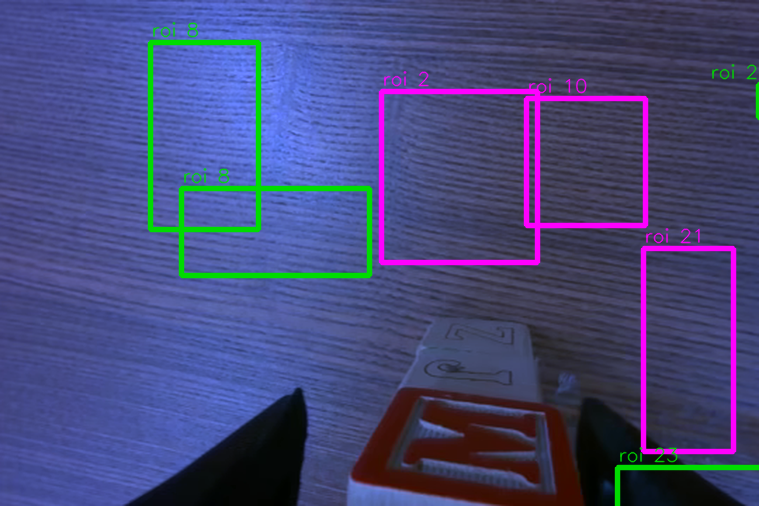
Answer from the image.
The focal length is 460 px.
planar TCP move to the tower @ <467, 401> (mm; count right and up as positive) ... (5, 12)
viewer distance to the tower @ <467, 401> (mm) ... 83
